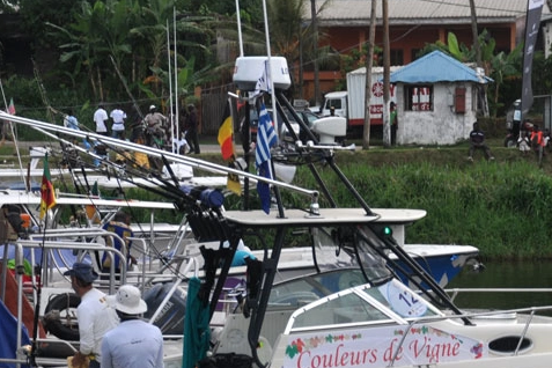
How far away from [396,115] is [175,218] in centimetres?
1390

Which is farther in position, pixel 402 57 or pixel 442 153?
pixel 402 57

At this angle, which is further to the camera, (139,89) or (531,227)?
(139,89)

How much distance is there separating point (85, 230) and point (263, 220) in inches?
181

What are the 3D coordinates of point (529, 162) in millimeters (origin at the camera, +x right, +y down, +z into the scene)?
(6562, -552, 36186)

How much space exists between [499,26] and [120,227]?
37.6 metres

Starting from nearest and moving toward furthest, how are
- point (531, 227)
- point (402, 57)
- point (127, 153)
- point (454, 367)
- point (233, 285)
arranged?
point (454, 367) → point (127, 153) → point (233, 285) → point (531, 227) → point (402, 57)

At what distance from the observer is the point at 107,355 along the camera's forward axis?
10396 millimetres

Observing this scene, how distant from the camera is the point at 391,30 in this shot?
52.7m

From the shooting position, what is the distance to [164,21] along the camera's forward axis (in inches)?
1596

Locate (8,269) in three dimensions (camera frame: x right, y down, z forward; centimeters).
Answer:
(-299, 95, 1560)

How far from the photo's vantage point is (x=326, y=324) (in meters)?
10.6

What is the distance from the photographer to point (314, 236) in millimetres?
11398

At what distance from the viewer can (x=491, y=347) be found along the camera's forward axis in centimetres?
1095

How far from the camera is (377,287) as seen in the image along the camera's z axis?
36.3 ft

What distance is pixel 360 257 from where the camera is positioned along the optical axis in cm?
1120

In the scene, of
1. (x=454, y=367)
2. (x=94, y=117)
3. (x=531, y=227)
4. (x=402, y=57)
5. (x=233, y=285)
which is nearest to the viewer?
(x=454, y=367)

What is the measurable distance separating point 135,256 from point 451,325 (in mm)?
8500

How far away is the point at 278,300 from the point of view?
432 inches

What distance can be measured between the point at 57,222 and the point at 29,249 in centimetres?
200

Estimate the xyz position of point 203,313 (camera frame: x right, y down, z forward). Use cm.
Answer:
(-58, 103, 1109)

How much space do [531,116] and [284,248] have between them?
111 feet
